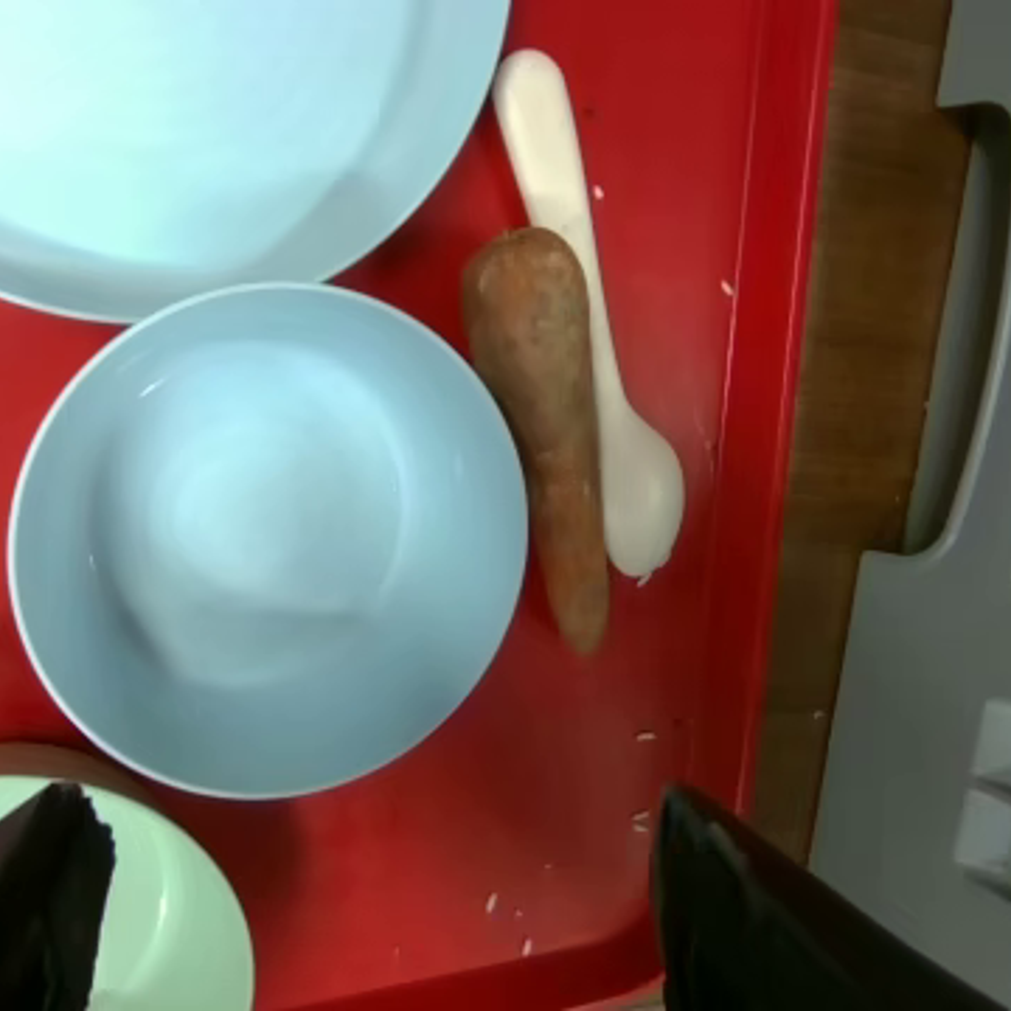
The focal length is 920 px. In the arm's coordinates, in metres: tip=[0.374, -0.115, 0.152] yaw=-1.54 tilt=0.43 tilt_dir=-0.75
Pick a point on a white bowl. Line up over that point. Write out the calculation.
White bowl: at (268, 534)
Where the gripper would land: (193, 545)
Offset right in the image ~ 0.020 m
Offset up in the image ~ 0.001 m
Image right, in the arm's axes = (cos(yaw), sin(yaw)) = (cos(-1.54), sin(-1.54)) = (0.031, -1.000)
Image up, in the arm's axes = (-sin(yaw), cos(yaw)) = (1.000, 0.031)
Move = offset right * image right + offset up * image up = 0.020 * (0.031, -1.000) + 0.001 * (1.000, 0.031) = (0.002, -0.020) m
Goal = tip + move = (0.374, -0.115) + (0.002, -0.020) = (0.376, -0.135) m
Distance to move = sqrt(0.002**2 + (-0.020)**2) = 0.02010 m
Already lined up (within 0.02 m)? 0.02010 >= 0.02, so no
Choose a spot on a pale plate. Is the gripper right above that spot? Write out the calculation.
Pale plate: at (85, 141)
Where the gripper would land: (193, 545)
Offset right in the image ~ -0.025 m
Offset up in the image ~ 0.101 m
Image right, in the arm's axes = (cos(yaw), sin(yaw)) = (cos(-1.54), sin(-1.54)) = (0.031, -1.000)
Image up, in the arm's axes = (-sin(yaw), cos(yaw)) = (1.000, 0.031)
Move = offset right * image right + offset up * image up = -0.025 * (0.031, -1.000) + 0.101 * (1.000, 0.031) = (0.100, 0.028) m
Goal = tip + move = (0.374, -0.115) + (0.100, 0.028) = (0.474, -0.087) m
Distance to move = sqrt(0.100**2 + 0.028**2) = 0.104 m
Lined up (within 0.02 m)? 0.104 >= 0.02, so no
